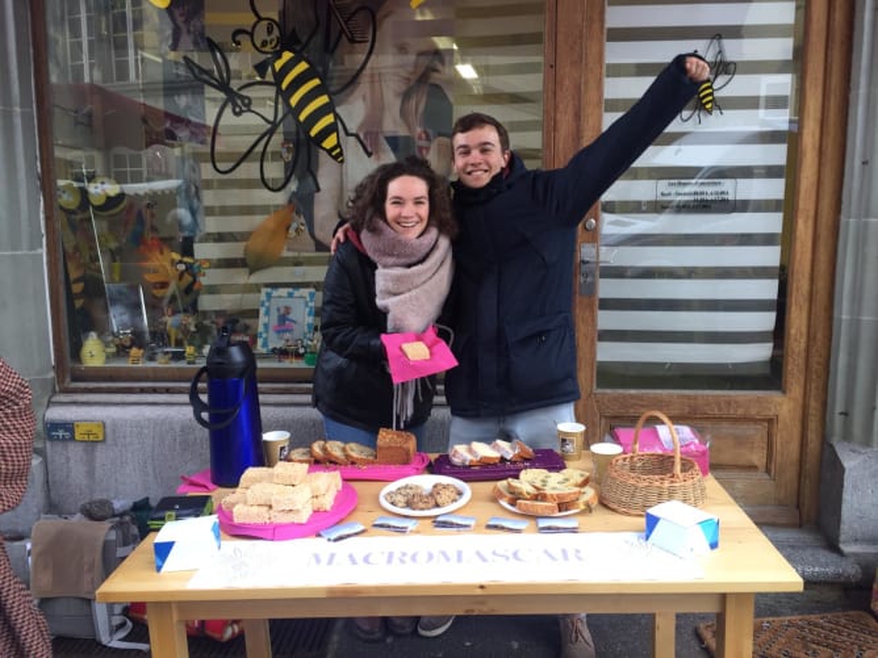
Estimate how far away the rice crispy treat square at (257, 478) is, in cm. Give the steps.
Opposite edges: (239, 480), (273, 472)
Actual size ≈ 10.6 cm
Size in the image = sqrt((273 - 239)^2 + (480 - 472)^2) = 35 px
Focal length ≈ 710 px
Distance from the camera = focal length * actual size / size in the image = 710 * 10.6 / 35 = 215.0 cm
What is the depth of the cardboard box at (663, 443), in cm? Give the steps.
Opposite edges: (612, 430), (709, 459)
Actual size ≈ 33.8 cm
Size in the image = sqrt((709 - 612)^2 + (459 - 430)^2) = 101 px
Distance from the camera = focal length * actual size / size in the image = 710 * 33.8 / 101 = 237.6 cm
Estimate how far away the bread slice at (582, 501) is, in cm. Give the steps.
Opposite edges: (562, 513), (592, 487)
Actual size ≈ 11.4 cm
Size in the image = sqrt((592 - 562)^2 + (513 - 487)^2) = 40 px
Distance from the camera = focal length * actual size / size in the image = 710 * 11.4 / 40 = 202.3 cm
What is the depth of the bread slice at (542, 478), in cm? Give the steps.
Opposite edges: (518, 478), (570, 482)
Actual size ≈ 15.7 cm
Size in the image = sqrt((570 - 518)^2 + (482 - 478)^2) = 52 px
Distance from the camera = focal length * actual size / size in the image = 710 * 15.7 / 52 = 214.4 cm
